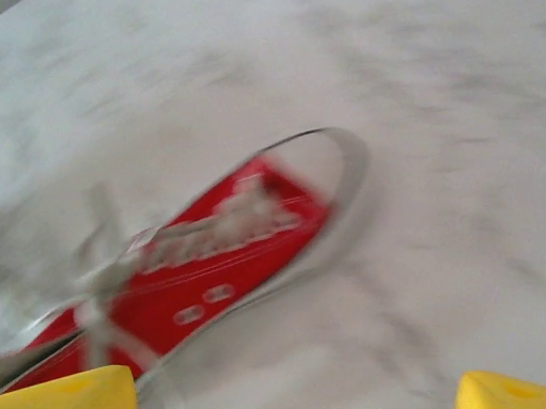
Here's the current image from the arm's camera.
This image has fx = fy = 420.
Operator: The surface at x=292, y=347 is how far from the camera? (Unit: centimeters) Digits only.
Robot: 24.1
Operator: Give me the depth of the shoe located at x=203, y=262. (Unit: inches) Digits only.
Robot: 9.0
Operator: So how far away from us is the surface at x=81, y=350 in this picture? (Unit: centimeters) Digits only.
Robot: 20.4
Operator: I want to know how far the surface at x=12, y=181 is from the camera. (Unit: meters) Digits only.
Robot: 0.369
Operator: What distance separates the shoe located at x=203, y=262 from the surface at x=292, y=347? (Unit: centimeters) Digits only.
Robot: 7.3
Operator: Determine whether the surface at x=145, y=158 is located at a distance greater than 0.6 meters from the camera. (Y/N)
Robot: N
